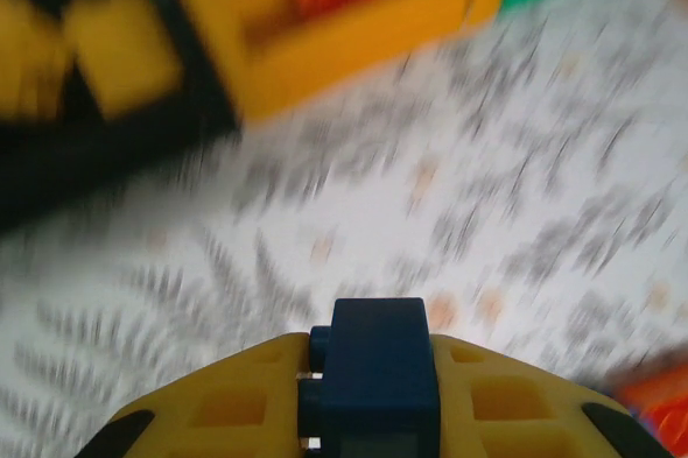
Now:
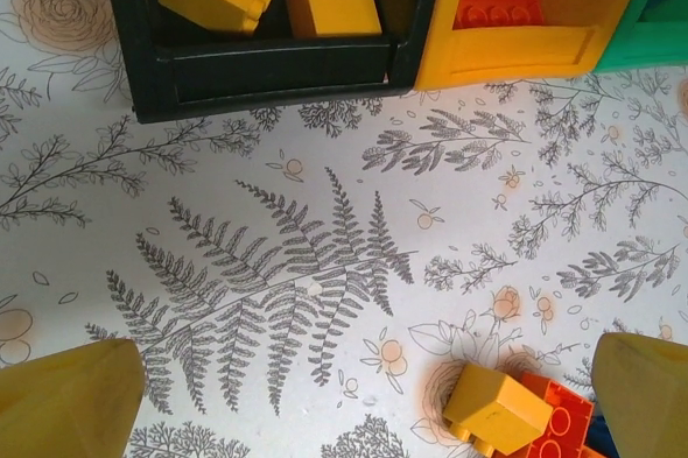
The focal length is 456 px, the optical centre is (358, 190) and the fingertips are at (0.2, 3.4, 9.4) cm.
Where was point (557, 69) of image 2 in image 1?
[449, 23]
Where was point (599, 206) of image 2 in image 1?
[553, 166]
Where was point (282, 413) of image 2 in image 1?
out of view
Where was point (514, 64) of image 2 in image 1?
[385, 40]
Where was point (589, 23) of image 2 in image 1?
out of view
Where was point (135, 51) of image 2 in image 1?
out of view
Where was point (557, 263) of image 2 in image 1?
[500, 250]
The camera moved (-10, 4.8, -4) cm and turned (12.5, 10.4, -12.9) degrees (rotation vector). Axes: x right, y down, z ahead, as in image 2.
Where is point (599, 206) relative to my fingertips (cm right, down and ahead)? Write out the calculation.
Match in image 1: (553, 166)
Lens distortion: small
Corrected for the turn = (553, 166) rotated by (-12.5, -10.4, 12.9) degrees = (454, 298)
Disparity in x = 454 - 599 = -145 px
Pixels from centre = 454 - 358 = 96 px
Depth = (focal length * move right - pixels from centre * move ahead) / disparity = (456 * (-10) - 96 * (-4)) / (-145) = (-4560 - (-384)) / (-145) = -4176 / (-145) = 28.8 cm
Right of the camera: about 15.4 cm
Down from the camera: about 1.0 cm
Offset = (right, down, depth) - fingertips = (15.4, 1.0, 28.8) - (0.2, 3.4, 9.4) = (15.2, -2.4, 19.4) cm
Between the fingers? no
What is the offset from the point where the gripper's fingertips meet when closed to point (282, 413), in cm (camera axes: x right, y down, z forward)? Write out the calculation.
Match in image 1: out of view, so can't triangulate
Depth: about 19.6 cm
Right of the camera = (x - centre x) * depth / focal length = (282 - 358) * 19.6 / 456 = -3.3 cm
Down from the camera = (y - centre y) * depth / focal length = (413 - 190) * 19.6 / 456 = 9.6 cm
Offset = (right, down, depth) - fingertips = (-3.3, 9.6, 19.6) - (0.2, 3.4, 9.4) = (-3.5, 6.2, 10.2) cm
Between the fingers? no
